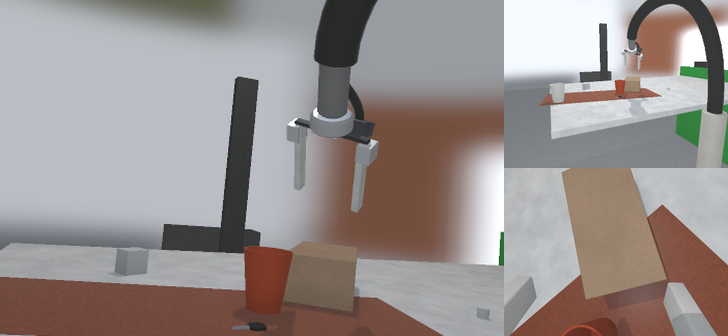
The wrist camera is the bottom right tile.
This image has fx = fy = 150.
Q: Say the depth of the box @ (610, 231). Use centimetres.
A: 21.0
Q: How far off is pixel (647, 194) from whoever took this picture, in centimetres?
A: 28.9
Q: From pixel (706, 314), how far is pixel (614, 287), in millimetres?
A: 154
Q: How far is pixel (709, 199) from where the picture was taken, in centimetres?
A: 25.9
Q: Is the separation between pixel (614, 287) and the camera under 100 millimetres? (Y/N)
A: N
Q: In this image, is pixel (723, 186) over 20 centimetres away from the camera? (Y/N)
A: Y
